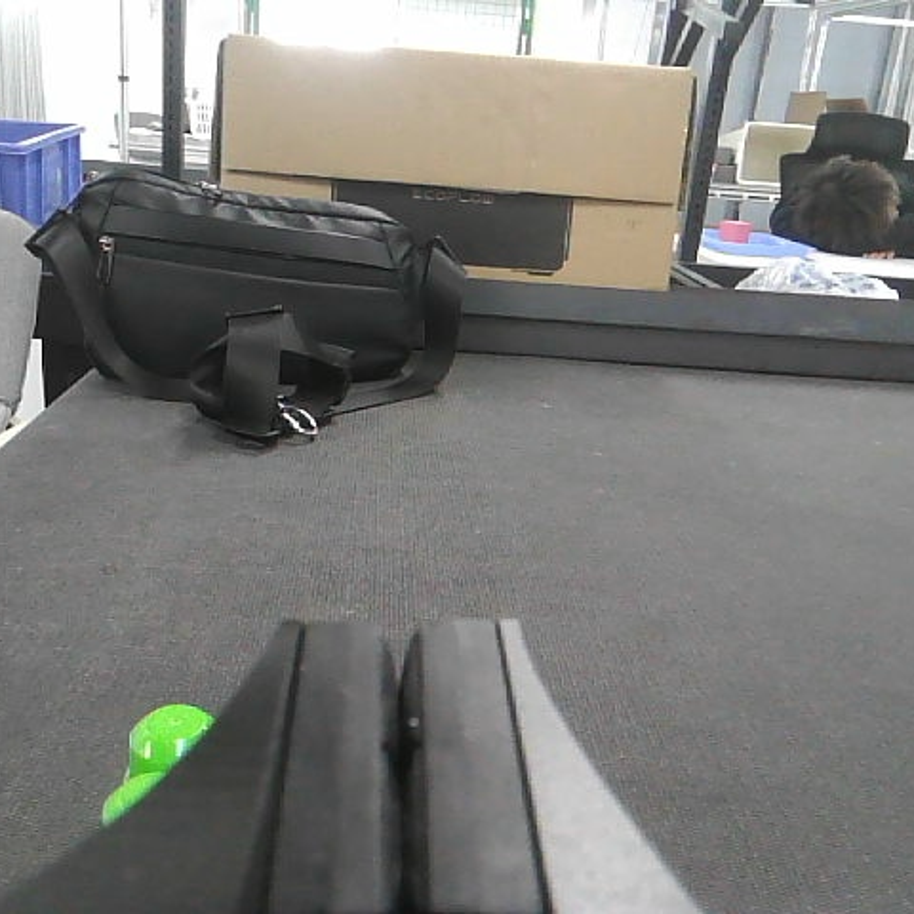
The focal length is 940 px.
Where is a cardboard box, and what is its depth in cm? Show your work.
Position in the image: (541, 162)
Opposite edges: (215, 146), (681, 180)
Size in pixels = sqrt((681 - 215)**2 + (180 - 146)**2) = 467 px
Real size ~ 45.4 cm
Distance = focal length * real size / size in pixels = 940 * 45.4 / 467 = 91.4 cm
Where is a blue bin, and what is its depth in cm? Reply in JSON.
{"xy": [19, 166], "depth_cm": 144.9}
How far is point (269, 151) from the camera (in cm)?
90.7
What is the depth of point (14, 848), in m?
0.301
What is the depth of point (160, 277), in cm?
77.1
